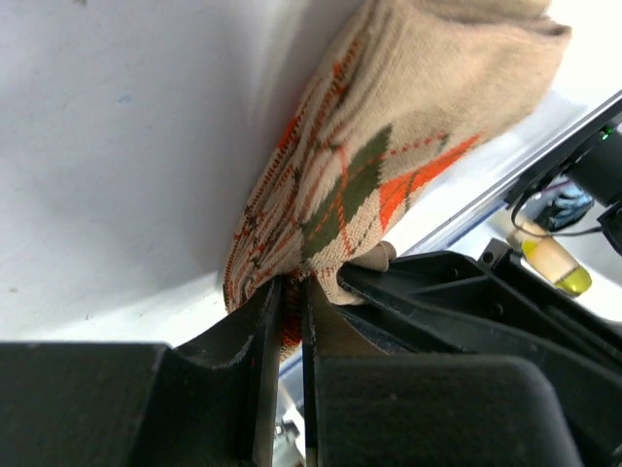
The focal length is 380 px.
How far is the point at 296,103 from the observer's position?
96 millimetres

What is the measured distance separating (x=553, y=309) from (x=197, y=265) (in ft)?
0.477

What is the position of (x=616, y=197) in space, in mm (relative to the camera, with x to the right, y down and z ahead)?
(303, -39, 372)

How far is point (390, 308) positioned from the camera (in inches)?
6.08

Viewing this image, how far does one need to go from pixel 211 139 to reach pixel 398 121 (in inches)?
1.74

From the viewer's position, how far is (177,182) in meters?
0.091

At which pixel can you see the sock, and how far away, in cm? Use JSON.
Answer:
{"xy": [369, 165], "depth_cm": 10.2}

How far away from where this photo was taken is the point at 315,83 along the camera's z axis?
8.5 cm

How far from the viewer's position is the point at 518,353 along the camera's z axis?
0.137 m

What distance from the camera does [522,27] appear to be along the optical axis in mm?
86

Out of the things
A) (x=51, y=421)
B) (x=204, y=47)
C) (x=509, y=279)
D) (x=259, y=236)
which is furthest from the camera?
(x=509, y=279)

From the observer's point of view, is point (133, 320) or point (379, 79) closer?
point (379, 79)

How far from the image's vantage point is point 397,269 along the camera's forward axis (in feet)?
0.589

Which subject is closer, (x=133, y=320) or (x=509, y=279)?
(x=133, y=320)

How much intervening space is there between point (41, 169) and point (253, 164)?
50 millimetres

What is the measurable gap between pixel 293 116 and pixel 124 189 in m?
0.044

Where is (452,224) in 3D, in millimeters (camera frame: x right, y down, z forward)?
(132, -11, 350)

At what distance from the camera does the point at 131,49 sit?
61 millimetres
